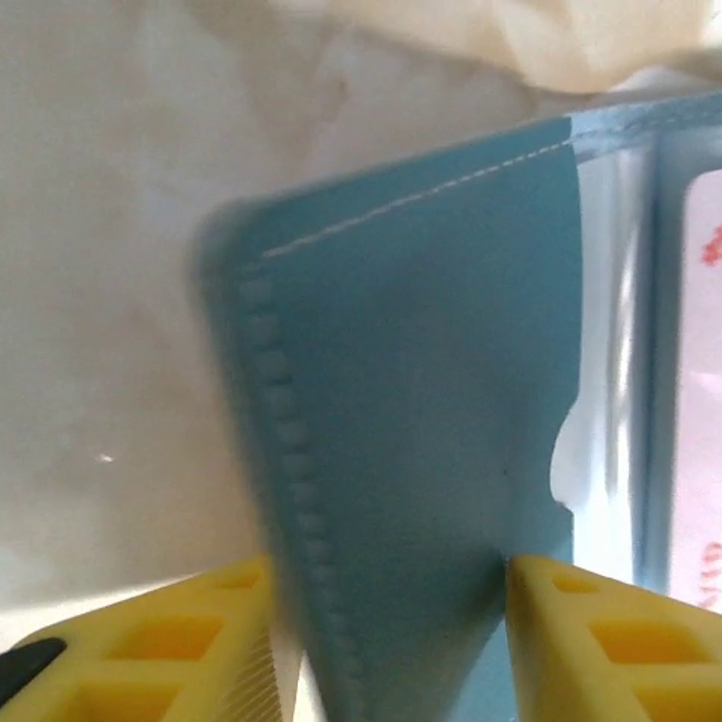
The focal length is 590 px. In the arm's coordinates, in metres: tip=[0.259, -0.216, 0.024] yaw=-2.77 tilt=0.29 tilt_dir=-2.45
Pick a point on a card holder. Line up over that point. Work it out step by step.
Card holder: pixel (444, 337)
Going straight down, the gripper lands at: (407, 582)
Gap right in the image ≈ 0.005 m
Gap up in the image ≈ 0.041 m
Image right, in the arm's axes = (cos(yaw), sin(yaw)) = (cos(-2.77), sin(-2.77)) = (-0.932, -0.363)
Image up, in the arm's axes = (-sin(yaw), cos(yaw)) = (0.363, -0.932)
Move = gap right × image right + gap up × image up = 0.005 × (-0.932, -0.363) + 0.041 × (0.363, -0.932) = (0.010, -0.040) m
New position = tip + move = (0.259, -0.216) + (0.010, -0.040) = (0.269, -0.256) m
Distance to move = √(0.010² + (-0.040)²) = 0.041 m
Lined up to begin with (within 0.02 m)? 0.041 ≥ 0.02, so no
